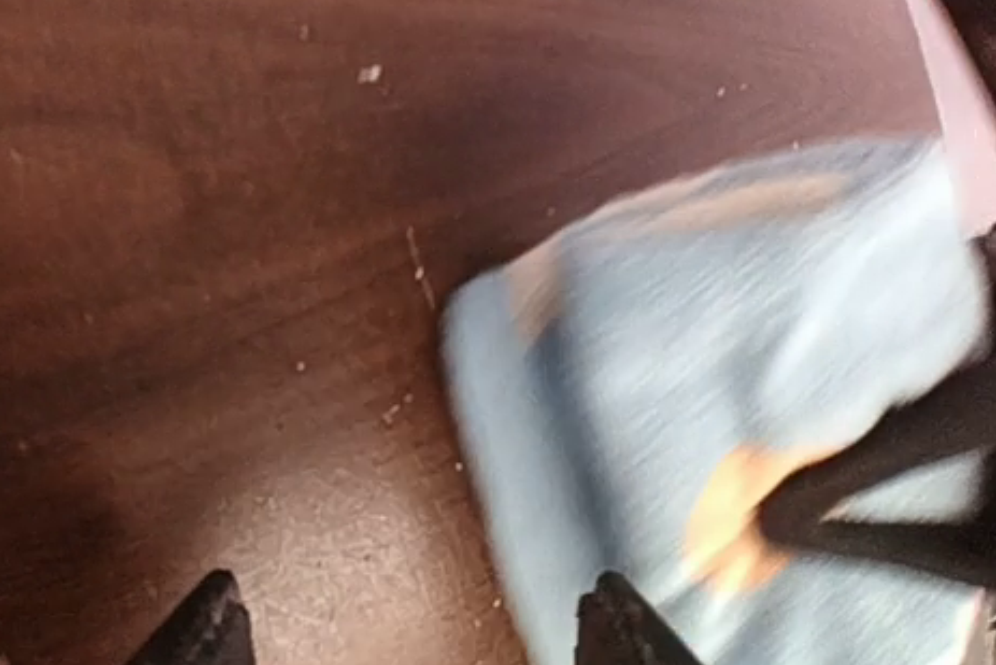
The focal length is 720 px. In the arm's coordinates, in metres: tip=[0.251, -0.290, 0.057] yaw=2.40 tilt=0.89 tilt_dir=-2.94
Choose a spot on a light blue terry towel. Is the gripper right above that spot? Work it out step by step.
Light blue terry towel: at (749, 308)
Going straight down, the gripper lands at: (283, 559)
Gap right in the image: about 0.051 m
Gap up in the image: about 0.044 m
Image right, in the arm's axes = (cos(yaw), sin(yaw)) = (cos(2.40), sin(2.40)) = (-0.737, 0.675)
Image up, in the arm's axes = (-sin(yaw), cos(yaw)) = (-0.675, -0.737)
Move = gap right * image right + gap up * image up = 0.051 * (-0.737, 0.675) + 0.044 * (-0.675, -0.737) = (-0.067, 0.002) m
New position = tip + move = (0.251, -0.290) + (-0.067, 0.002) = (0.184, -0.288) m
Distance to move = sqrt((-0.067)^2 + 0.002^2) = 0.067 m
Lined up (within 0.02 m)? 0.067 >= 0.02, so no
